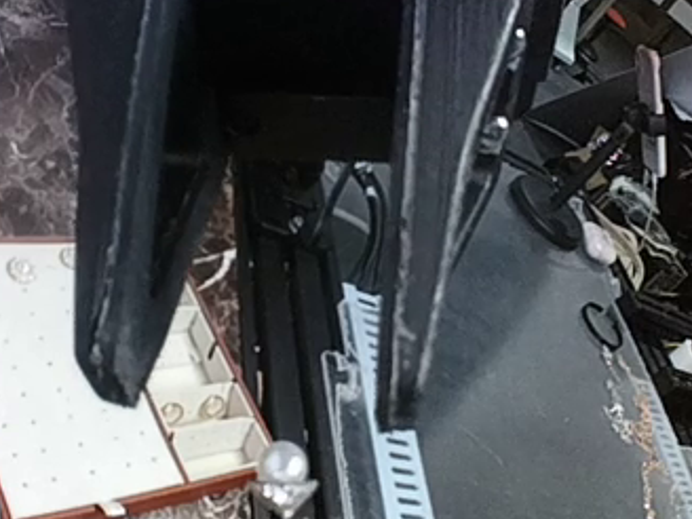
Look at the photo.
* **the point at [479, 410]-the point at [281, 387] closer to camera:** point at [281, 387]
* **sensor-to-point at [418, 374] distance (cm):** 9
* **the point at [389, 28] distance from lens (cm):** 14
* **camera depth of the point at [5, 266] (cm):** 34
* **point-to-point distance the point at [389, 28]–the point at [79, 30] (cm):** 6
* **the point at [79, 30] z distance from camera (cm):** 10
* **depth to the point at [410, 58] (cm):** 10
